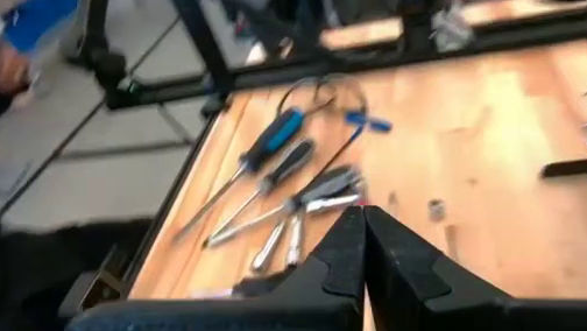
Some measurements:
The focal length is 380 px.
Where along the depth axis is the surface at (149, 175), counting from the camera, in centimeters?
202.4 cm
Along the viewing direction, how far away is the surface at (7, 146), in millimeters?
2812 mm
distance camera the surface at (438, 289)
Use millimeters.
60 mm
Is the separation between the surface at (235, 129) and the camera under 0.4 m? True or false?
false
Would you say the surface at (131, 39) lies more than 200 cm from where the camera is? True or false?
true
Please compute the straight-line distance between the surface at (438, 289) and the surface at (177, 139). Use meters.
2.245 m
